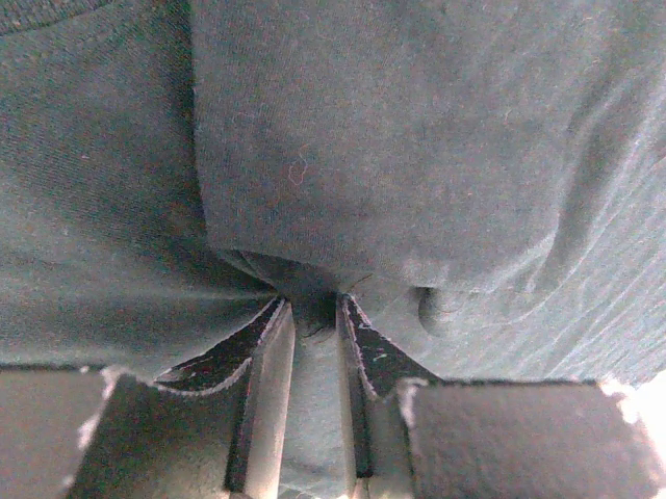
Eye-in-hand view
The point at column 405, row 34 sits 4 in from the camera.
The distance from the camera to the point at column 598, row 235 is 8 in.
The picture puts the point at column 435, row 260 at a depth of 5 in.
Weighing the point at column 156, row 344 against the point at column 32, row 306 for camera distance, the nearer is the point at column 32, row 306.
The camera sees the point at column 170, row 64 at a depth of 3 in.
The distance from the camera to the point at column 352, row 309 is 5 in.
